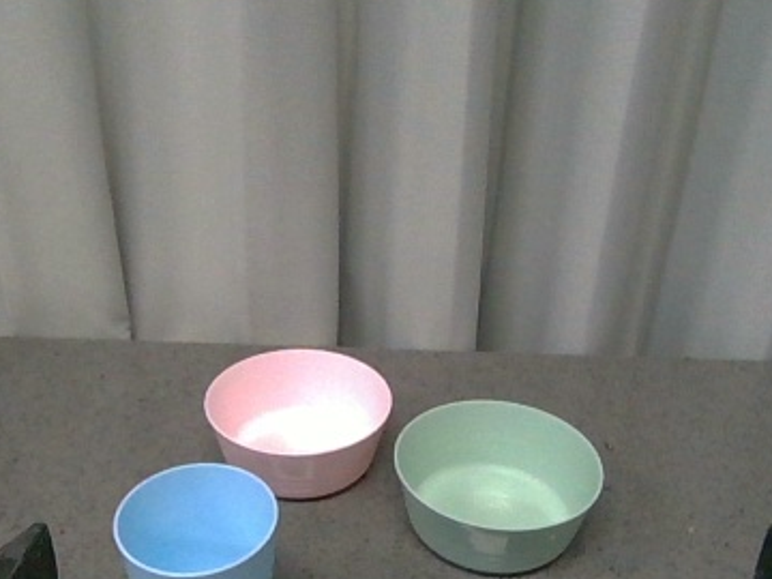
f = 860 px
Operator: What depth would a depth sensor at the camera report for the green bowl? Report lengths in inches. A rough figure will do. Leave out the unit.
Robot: 22
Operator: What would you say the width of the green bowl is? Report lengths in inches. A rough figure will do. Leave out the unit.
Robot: 5
